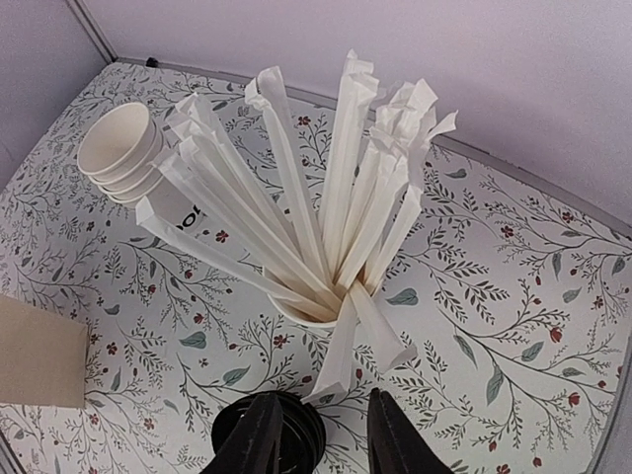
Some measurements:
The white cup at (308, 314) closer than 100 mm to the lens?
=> no
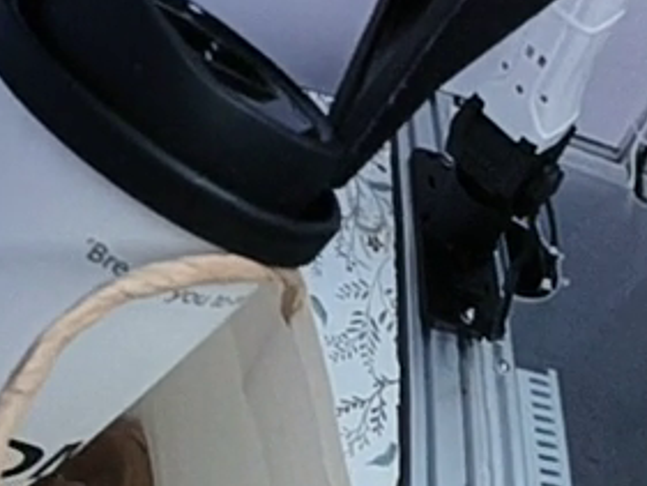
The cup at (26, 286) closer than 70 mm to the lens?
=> no
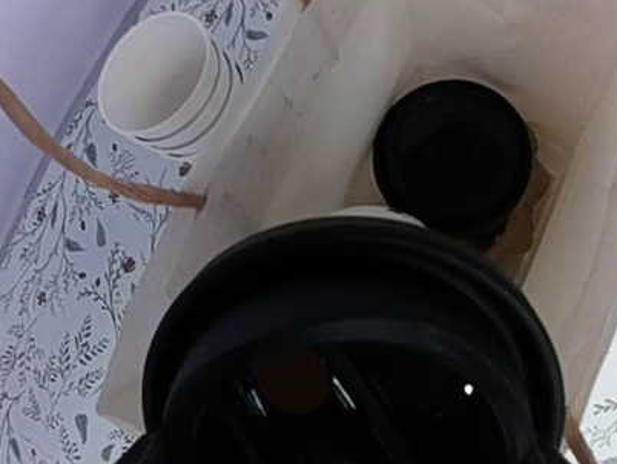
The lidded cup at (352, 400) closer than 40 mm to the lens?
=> no
